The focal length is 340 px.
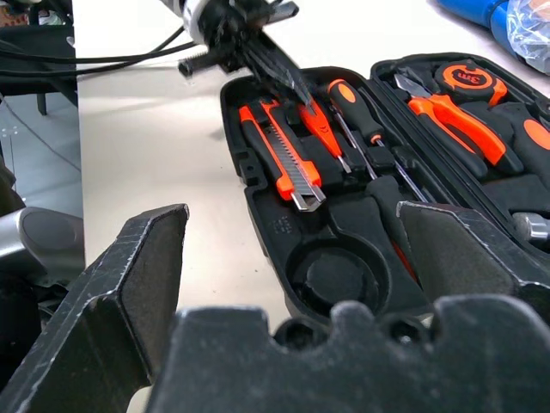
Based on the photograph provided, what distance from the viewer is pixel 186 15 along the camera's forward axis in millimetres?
252

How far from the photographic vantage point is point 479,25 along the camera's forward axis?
0.47 m

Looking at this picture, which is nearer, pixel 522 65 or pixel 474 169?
pixel 474 169

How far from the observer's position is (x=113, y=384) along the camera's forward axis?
0.200 ft

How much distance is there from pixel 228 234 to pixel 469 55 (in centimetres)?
31.9

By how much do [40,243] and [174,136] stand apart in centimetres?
19.5

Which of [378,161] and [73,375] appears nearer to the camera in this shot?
[73,375]

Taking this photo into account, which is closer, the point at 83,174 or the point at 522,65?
the point at 83,174

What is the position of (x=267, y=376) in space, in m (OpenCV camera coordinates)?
(-0.001, 0.022, 0.042)

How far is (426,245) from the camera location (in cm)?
8.7

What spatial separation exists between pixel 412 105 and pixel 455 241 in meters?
0.25

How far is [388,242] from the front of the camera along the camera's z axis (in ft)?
0.68

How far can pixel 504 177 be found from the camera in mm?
256

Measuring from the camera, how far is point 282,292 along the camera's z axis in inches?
8.00

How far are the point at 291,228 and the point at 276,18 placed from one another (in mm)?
171

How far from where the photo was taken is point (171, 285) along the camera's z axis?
0.269ft

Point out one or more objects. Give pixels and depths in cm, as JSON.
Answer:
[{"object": "slim orange tester screwdriver", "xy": [320, 129], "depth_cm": 27.4}, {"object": "black-and-orange screwdriver", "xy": [359, 112], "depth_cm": 29.1}, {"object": "orange-and-black utility knife", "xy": [289, 162], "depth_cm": 24.1}]

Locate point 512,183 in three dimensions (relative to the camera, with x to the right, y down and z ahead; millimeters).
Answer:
(171, -14, 242)
